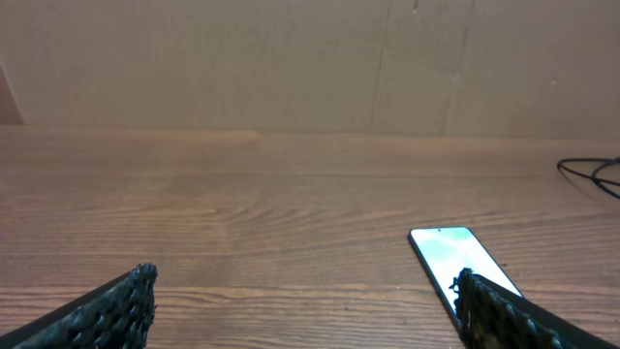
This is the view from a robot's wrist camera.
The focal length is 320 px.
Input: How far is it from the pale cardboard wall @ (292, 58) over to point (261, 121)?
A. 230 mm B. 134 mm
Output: B
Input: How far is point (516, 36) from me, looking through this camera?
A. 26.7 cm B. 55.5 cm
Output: B
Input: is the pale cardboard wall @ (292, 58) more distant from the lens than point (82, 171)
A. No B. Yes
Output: B
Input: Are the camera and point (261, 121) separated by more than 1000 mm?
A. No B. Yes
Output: A
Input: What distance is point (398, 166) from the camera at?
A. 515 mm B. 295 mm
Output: A
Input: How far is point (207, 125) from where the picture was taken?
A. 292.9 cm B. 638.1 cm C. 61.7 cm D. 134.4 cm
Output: C
